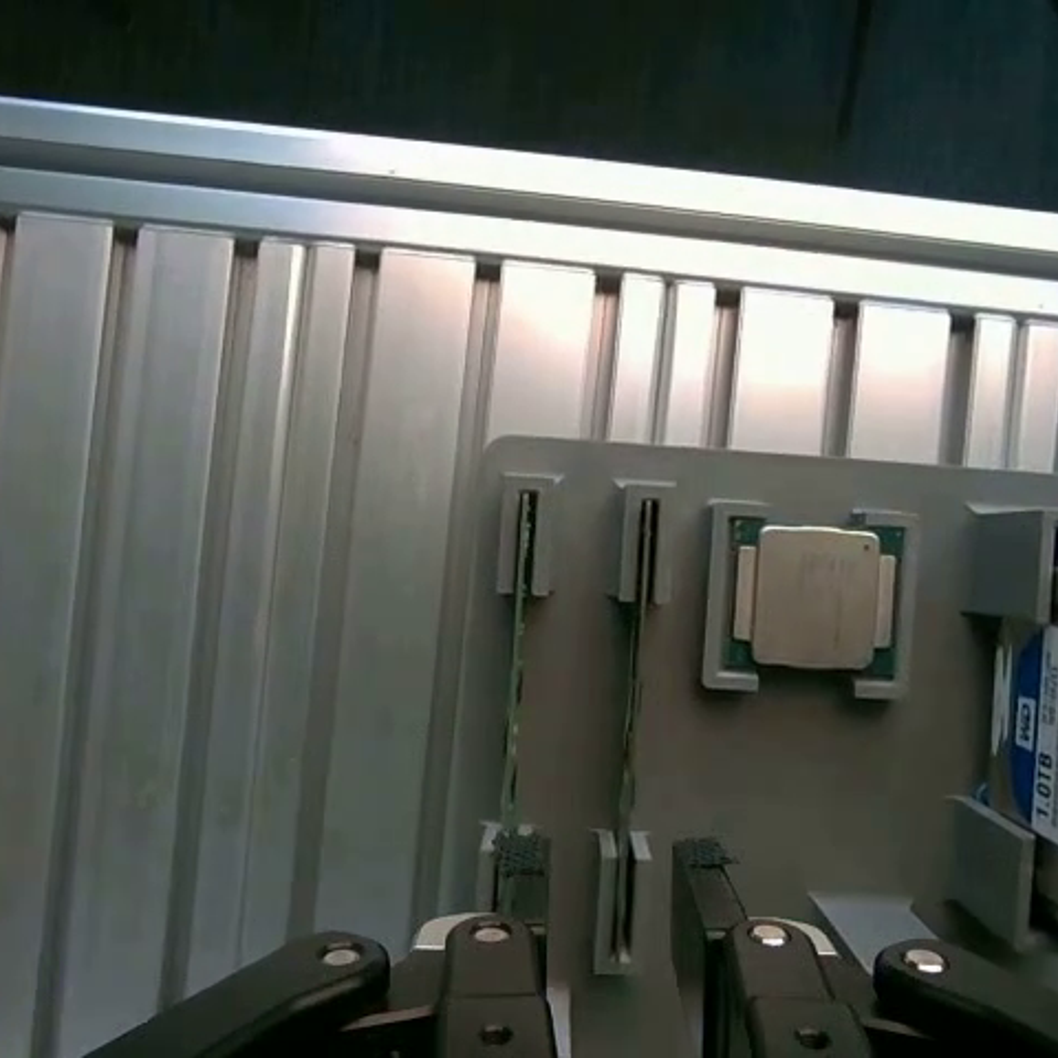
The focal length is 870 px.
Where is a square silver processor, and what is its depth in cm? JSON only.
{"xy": [818, 574], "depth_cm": 26.5}
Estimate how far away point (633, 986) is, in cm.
27.3
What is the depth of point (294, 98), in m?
1.119
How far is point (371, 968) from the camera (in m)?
0.091
